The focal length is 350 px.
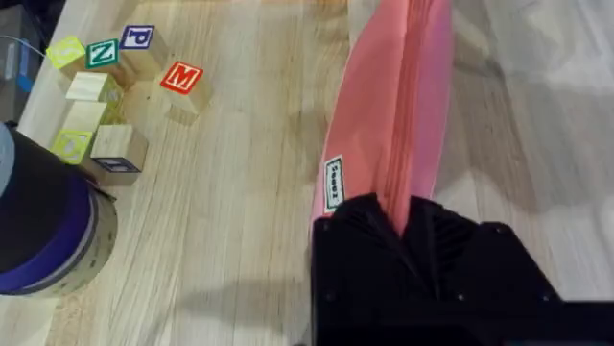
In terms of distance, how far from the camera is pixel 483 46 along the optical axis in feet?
1.085

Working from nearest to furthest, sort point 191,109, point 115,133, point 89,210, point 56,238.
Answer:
point 56,238, point 89,210, point 115,133, point 191,109

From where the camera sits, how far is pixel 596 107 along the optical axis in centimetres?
29.7

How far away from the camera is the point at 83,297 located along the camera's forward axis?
263mm

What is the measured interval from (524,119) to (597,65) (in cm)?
9.3

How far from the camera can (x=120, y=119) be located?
1.056 ft

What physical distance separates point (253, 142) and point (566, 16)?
32.5 cm

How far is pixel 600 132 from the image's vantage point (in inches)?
11.32

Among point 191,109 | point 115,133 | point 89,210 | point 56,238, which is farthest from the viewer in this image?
point 191,109

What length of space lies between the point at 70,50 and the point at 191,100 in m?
0.131

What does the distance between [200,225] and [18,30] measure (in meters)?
1.696

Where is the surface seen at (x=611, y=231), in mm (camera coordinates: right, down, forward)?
(225, 40, 256)

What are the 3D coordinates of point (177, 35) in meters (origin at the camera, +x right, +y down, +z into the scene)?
(-0.132, -0.146, 0.363)

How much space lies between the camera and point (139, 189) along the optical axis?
295 mm

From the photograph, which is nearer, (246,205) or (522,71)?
(246,205)

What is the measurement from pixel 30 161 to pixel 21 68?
5.093 feet

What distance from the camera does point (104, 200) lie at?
0.277 meters

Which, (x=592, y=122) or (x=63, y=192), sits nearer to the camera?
(x=63, y=192)

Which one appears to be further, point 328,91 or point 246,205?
point 328,91

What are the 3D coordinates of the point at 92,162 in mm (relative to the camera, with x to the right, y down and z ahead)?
(-173, -11, 286)

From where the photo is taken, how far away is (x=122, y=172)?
302 millimetres

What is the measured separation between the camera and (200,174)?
0.974ft

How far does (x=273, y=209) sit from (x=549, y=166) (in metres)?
0.223
